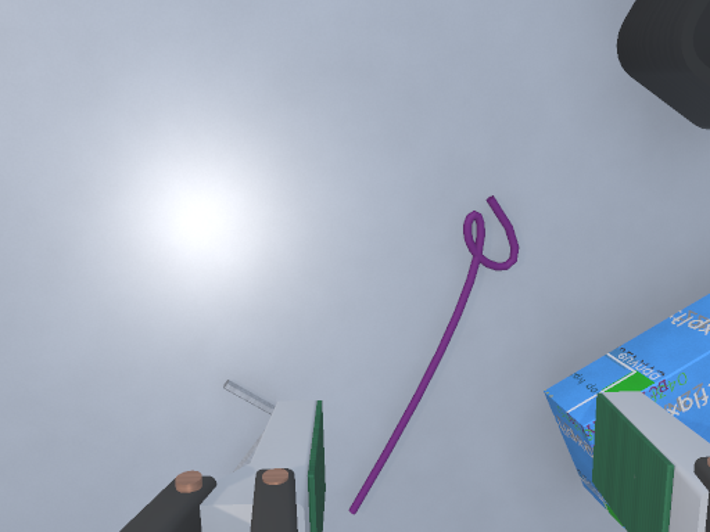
[request] Could you estimate how far the box at (x=646, y=367) is from the camera? Give it in centimetres. Tell me briefly.
[reply] Close to 27.9 cm.
[request] Say whether the spot at (x=684, y=313) sits closer to the lens than the spot at (x=321, y=9) does. Answer yes or no.
[reply] no
[request] please estimate depth for the spot at (x=635, y=94)
Give it in centimetres. Tell me briefly.
[reply] Roughly 26.5 cm.
